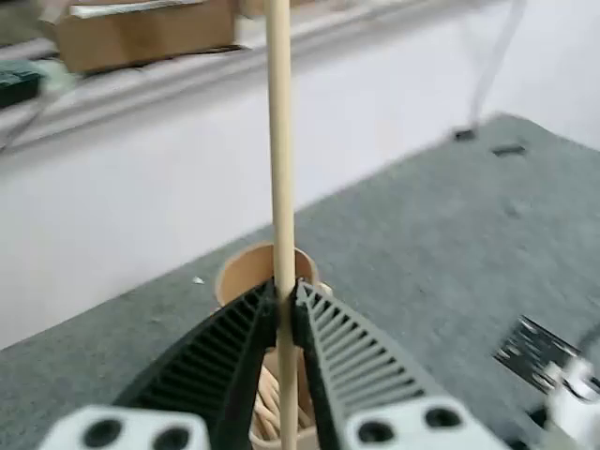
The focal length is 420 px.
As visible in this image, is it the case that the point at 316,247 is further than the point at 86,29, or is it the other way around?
the point at 316,247

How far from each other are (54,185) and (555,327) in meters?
0.56

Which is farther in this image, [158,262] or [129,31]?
[158,262]

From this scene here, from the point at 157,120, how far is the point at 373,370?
1.516ft

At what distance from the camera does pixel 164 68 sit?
0.44 metres

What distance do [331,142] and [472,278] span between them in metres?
0.27

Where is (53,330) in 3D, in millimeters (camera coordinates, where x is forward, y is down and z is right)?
(540, 135, -313)

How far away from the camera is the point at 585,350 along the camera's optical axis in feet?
1.39

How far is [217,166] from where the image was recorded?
0.56 meters

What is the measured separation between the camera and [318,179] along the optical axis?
65.4cm

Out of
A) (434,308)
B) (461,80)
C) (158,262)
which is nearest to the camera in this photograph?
(434,308)

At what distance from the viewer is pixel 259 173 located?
59.5 cm

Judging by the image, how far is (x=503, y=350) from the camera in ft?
1.43

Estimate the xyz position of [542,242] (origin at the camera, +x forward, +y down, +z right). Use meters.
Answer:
(0.547, 0.024, 0.311)

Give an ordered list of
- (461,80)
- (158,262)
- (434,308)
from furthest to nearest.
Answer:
1. (461,80)
2. (158,262)
3. (434,308)

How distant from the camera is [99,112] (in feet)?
1.42

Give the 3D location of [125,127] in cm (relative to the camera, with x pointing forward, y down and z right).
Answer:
(47.4, -10.7, -19.5)

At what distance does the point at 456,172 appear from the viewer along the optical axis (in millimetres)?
687

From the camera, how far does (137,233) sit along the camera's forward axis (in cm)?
54.5

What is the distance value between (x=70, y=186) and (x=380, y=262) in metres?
0.38

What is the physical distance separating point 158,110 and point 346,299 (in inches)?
12.27

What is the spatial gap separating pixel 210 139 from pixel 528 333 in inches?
16.73

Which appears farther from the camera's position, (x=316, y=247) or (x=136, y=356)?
(x=316, y=247)
